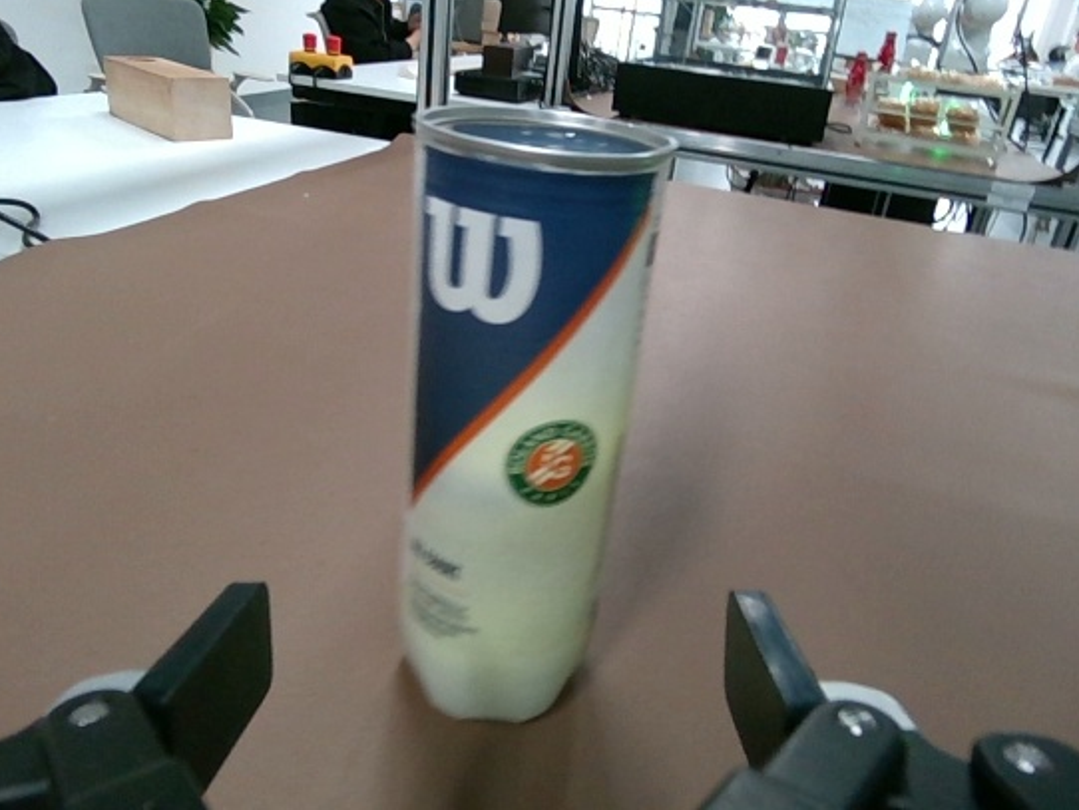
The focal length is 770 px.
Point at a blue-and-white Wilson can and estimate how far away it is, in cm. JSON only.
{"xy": [538, 198], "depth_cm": 19.8}
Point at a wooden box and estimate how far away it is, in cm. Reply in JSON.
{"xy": [180, 102], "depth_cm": 114.0}
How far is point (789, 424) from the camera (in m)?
0.52
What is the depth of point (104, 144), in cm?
107.3
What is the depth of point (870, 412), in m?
0.54
